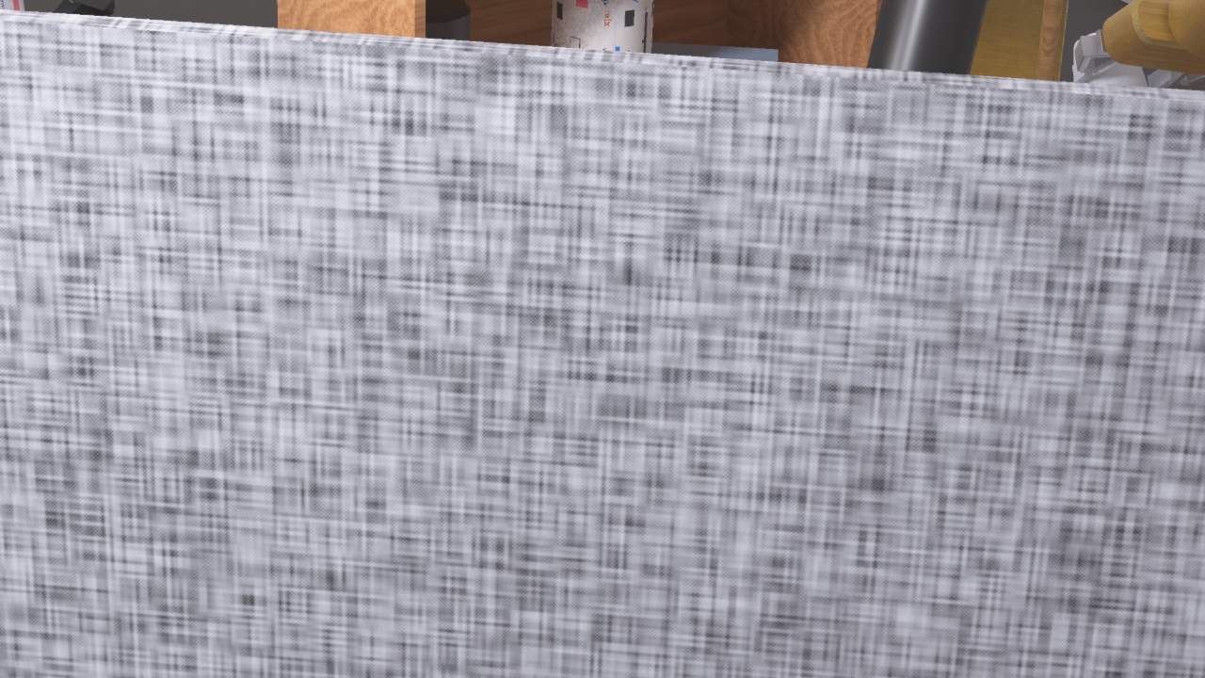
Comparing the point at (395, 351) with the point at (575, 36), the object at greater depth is the point at (575, 36).
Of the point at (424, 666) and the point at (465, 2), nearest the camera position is the point at (424, 666).
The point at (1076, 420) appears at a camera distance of 1.6 m.
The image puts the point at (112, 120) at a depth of 1.6 m.
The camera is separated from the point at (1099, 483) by 1.6 m.
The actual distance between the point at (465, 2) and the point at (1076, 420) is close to 0.8 m.
